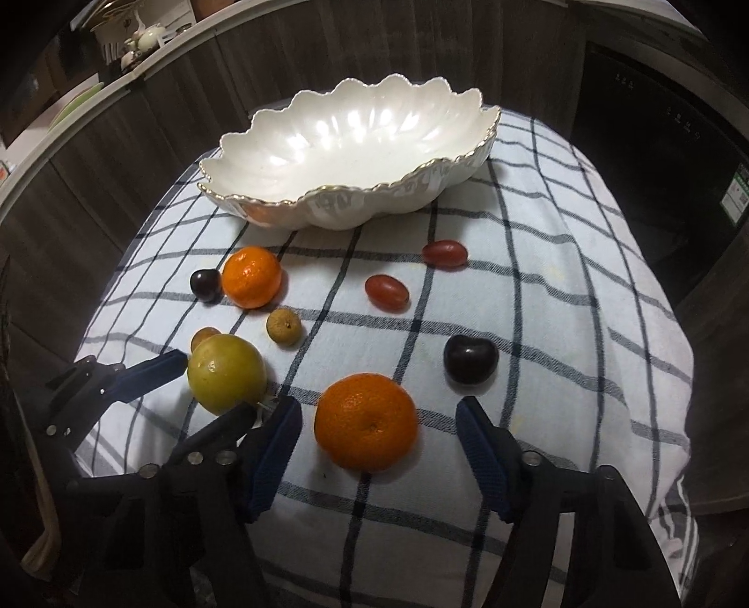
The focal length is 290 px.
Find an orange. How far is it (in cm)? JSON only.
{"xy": [365, 416], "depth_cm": 11.2}
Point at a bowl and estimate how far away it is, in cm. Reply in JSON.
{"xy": [355, 153], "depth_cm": 27.5}
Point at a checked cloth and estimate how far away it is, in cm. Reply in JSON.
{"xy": [591, 385], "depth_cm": 12.7}
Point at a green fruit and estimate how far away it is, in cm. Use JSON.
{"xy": [224, 368], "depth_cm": 13.0}
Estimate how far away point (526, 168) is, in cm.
23.0
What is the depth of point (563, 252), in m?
0.173
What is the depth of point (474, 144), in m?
0.200
